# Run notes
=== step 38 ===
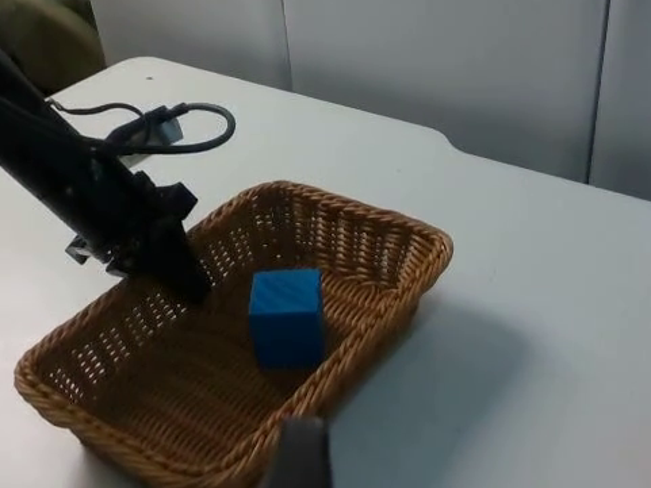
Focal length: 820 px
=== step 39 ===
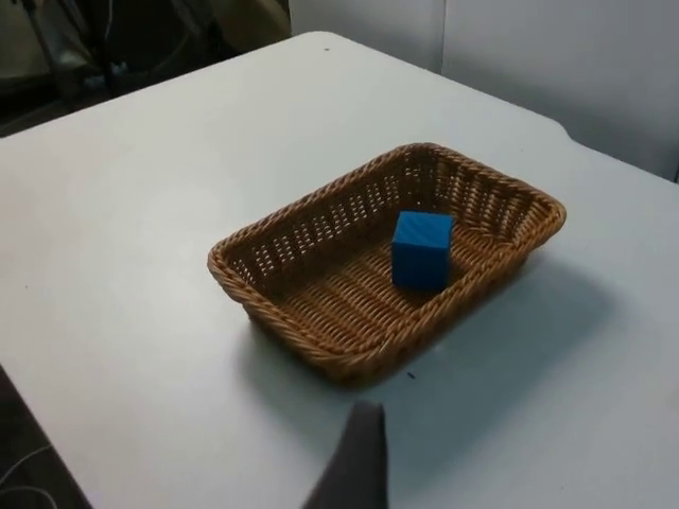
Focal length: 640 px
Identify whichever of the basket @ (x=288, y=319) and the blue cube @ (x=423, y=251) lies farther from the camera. blue cube
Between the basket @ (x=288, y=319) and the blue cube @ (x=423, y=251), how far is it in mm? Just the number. 149
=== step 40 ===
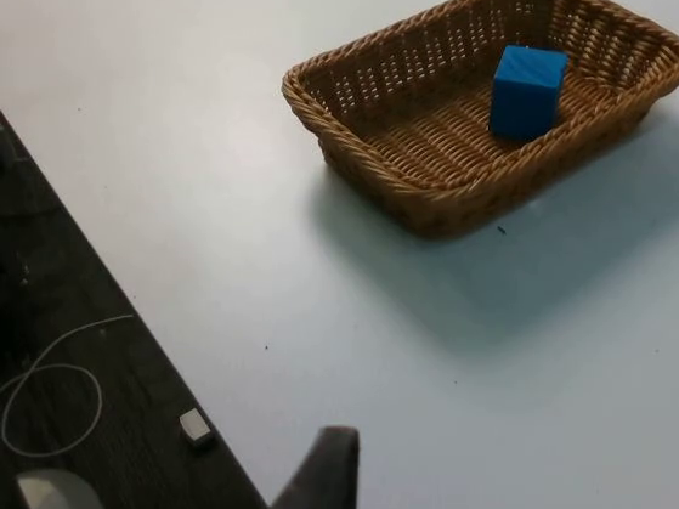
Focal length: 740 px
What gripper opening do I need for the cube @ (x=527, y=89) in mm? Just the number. 52
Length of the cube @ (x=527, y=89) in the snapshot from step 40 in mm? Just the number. 73
